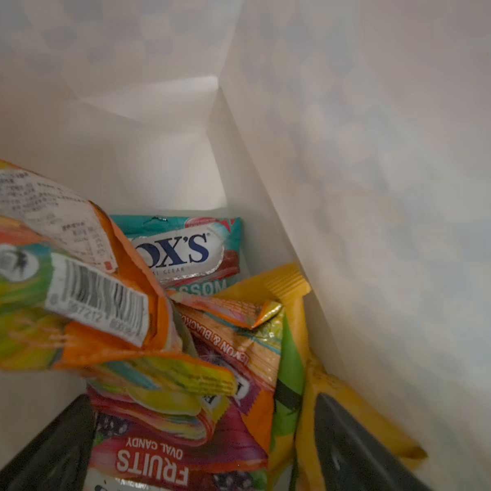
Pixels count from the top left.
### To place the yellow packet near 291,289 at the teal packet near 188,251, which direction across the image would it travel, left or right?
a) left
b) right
a

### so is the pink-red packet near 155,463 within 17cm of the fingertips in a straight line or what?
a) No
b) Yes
b

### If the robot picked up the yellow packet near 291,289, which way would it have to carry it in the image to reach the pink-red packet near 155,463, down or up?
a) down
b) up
a

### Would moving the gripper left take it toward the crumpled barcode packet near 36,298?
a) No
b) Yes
b

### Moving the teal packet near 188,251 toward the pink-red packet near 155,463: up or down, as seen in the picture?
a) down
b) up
a

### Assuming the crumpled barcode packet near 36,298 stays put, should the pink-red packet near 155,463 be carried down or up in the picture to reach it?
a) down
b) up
b

